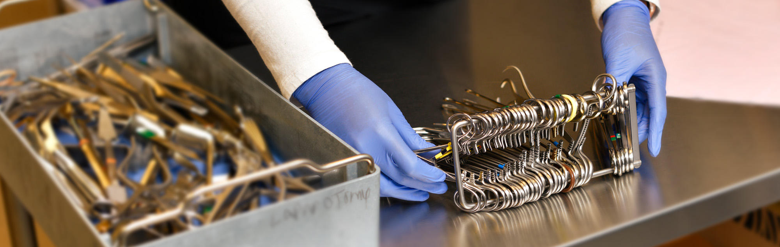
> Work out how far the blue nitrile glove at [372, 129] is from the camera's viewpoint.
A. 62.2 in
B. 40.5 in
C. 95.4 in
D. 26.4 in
D
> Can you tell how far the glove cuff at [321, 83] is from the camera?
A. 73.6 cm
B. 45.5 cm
A
